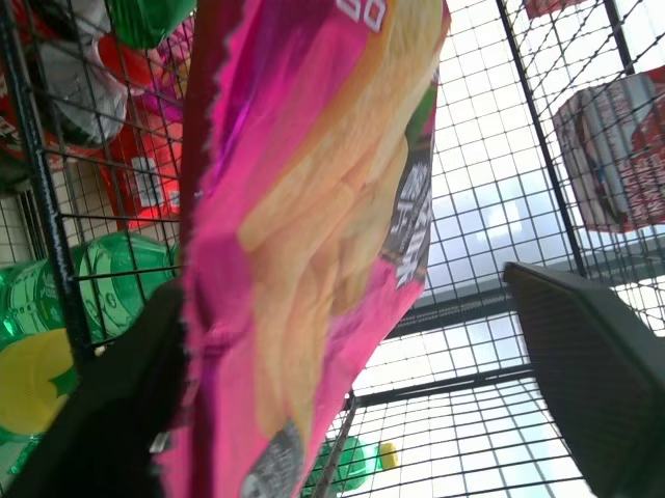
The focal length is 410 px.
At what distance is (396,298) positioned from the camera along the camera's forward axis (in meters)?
0.160

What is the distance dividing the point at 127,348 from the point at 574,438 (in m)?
0.083

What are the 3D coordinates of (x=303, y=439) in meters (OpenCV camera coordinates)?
(-0.006, 0.047, 0.101)

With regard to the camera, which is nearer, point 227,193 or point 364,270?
point 227,193

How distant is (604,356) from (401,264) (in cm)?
9.2

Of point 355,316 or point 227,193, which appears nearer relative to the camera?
point 227,193

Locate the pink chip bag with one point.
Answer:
(311, 240)

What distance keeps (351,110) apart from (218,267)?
0.144 ft

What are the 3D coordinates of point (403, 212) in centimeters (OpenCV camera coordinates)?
(2.6, -1.3, 14.3)

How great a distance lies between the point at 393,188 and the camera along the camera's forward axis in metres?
0.127

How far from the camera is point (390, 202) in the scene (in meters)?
0.130

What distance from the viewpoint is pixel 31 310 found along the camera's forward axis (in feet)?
0.775

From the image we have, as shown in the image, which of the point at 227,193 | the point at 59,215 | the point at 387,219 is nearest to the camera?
the point at 227,193

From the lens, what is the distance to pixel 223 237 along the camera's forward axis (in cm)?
6.6

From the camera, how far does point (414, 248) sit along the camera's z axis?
16.3 cm

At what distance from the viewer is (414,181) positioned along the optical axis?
0.143m

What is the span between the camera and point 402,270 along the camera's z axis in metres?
0.159

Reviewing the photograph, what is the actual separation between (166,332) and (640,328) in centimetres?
7.8
